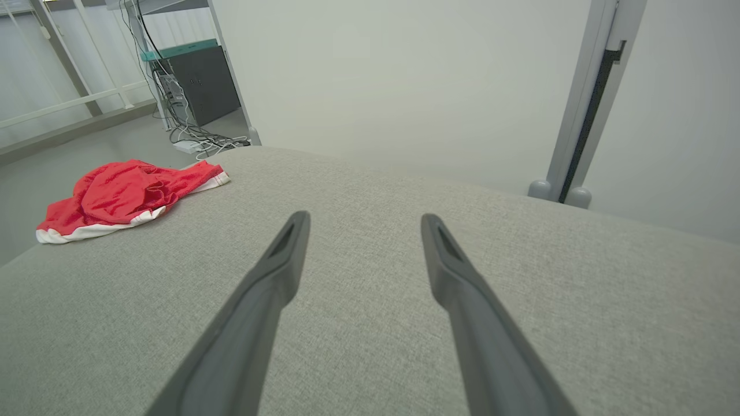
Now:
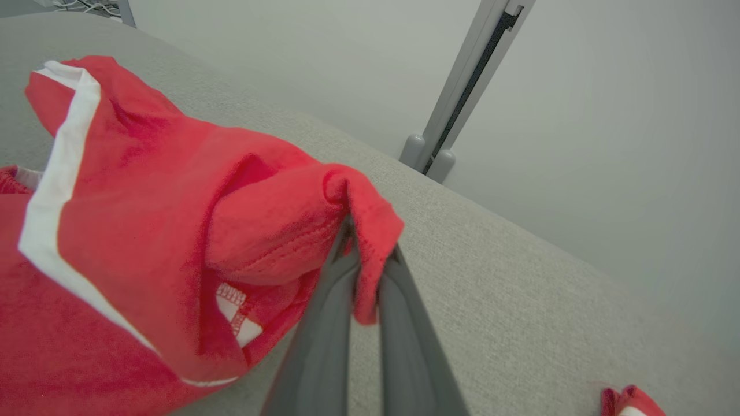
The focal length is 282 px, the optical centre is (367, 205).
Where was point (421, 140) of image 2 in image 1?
[546, 184]
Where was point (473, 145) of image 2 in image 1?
[608, 176]
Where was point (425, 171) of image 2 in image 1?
hidden
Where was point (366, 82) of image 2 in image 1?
[476, 146]
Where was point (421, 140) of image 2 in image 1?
[545, 184]
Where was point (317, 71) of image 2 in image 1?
[426, 149]
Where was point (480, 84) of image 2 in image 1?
[600, 117]
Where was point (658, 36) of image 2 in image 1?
out of view
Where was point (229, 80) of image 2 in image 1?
[384, 169]
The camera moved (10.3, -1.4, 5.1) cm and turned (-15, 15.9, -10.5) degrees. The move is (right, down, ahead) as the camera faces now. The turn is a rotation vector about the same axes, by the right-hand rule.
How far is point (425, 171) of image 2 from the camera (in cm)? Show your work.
In image 1: hidden, so can't triangulate
Estimated depth ≈ 61.3 cm
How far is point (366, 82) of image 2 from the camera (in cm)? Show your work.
In image 1: (476, 146)
Lens distortion: small
Without the rotation = (476, 146) rotated by (15, -15.9, 10.5) degrees = (414, 85)
Parallax in x = 414 - 366 = 48 px
Pixels from centre = 414 - 367 = 47 px
Depth = (focal length × move right - pixels from centre × move ahead) / parallax = (282 × 10.3 - 47 × 5.1) / 48 = (2904.6 - 239.7) / 48 = 2664.9 / 48 = 55.5 cm
